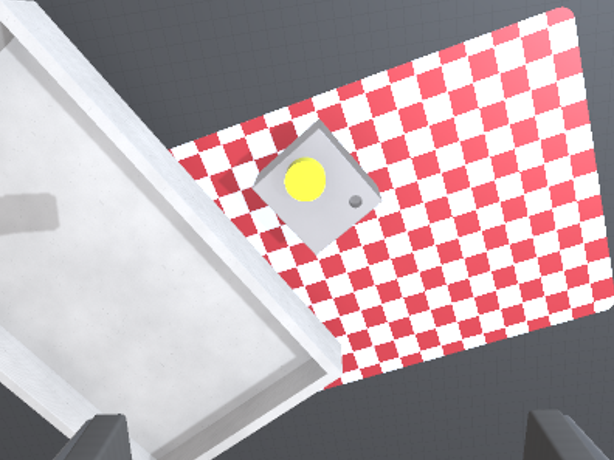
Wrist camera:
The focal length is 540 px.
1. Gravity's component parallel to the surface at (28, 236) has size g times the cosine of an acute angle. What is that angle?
around 90 degrees
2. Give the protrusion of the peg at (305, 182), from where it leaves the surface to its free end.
around 1.4 centimeters
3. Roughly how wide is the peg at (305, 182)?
around 2.8 centimeters
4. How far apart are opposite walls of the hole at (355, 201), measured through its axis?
around 1.0 centimeters
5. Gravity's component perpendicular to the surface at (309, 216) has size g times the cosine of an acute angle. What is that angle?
around 0 degrees
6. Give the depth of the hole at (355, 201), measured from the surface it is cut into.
around 1.0 centimeters
